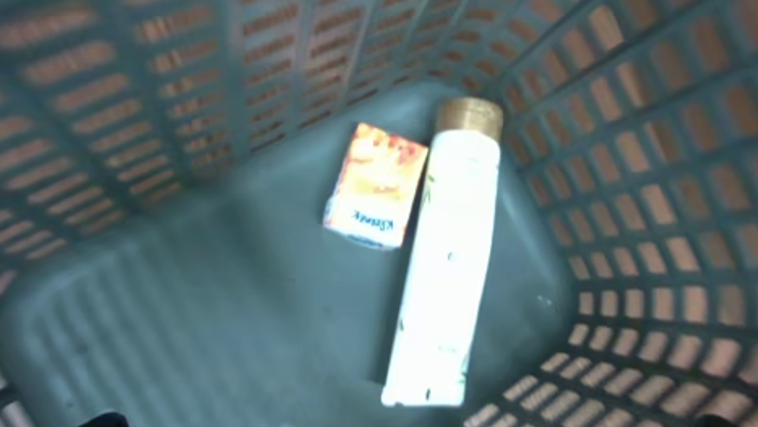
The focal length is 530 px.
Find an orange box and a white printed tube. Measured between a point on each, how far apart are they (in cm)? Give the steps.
Orange box: pixel (372, 198), depth ~ 35.3 cm
White printed tube: pixel (458, 200), depth ~ 35.8 cm
Difference across the image ~ 5.8 cm
Depth difference = 35.8 - 35.3 = 0.5 cm
Total distance = sqrt(difference across the image**2 + depth difference**2) = sqrt(5.8**2 + 0.5**2) = 5.8 cm
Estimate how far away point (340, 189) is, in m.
0.349
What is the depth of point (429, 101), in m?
0.392
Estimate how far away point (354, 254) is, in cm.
37.4
